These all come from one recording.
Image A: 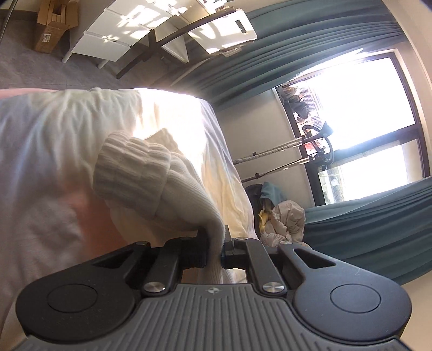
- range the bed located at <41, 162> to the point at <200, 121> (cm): 44.4
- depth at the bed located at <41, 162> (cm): 16.5
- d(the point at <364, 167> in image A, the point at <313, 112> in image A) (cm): 71.9
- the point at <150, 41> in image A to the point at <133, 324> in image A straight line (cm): 137.3
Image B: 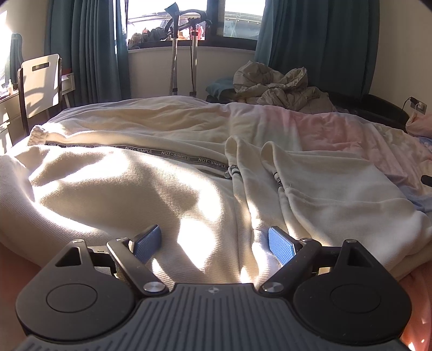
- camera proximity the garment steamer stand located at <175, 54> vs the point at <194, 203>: point at <194, 203>
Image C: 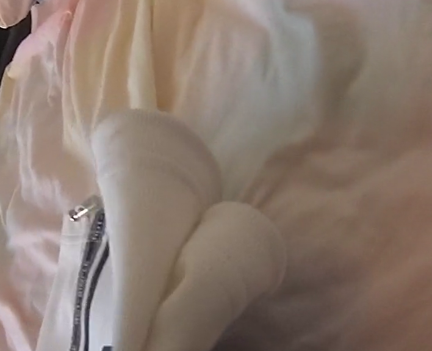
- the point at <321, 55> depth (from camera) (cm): 19.7
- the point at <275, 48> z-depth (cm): 23.5
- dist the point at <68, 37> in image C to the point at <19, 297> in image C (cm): 30.1
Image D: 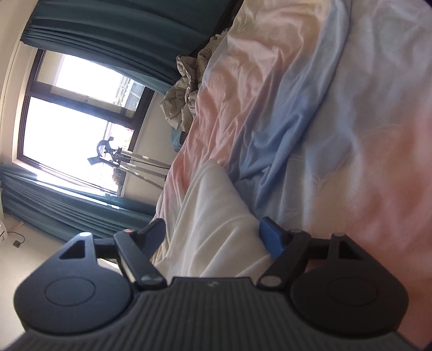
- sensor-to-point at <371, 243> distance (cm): 8.4
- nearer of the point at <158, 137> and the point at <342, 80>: point at <342, 80>
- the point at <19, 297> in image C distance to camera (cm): 39.2
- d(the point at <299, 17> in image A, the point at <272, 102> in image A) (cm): 88.8
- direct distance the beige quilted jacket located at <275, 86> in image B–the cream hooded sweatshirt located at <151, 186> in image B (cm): 114.8
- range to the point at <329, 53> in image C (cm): 19.4
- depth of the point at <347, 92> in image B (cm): 147.6
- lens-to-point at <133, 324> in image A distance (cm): 4.2
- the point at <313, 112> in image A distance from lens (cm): 166.5
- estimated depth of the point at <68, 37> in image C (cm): 50.1
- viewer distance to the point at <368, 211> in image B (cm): 18.3
